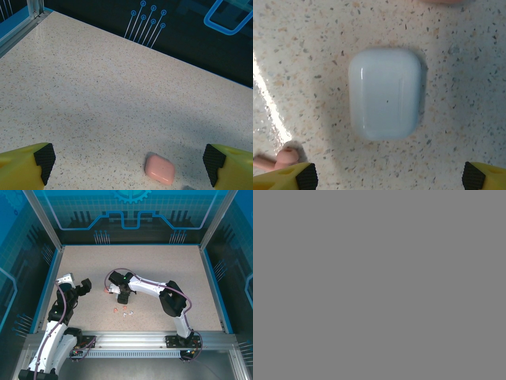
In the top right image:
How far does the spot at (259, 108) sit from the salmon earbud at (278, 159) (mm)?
35 mm.
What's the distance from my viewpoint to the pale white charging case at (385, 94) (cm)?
10.7 cm.
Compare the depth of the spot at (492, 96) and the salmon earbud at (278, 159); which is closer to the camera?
The salmon earbud at (278, 159).
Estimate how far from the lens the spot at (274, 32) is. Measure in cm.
10.9 cm.
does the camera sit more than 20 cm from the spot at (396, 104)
No.
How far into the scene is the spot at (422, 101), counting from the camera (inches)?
5.3 in.
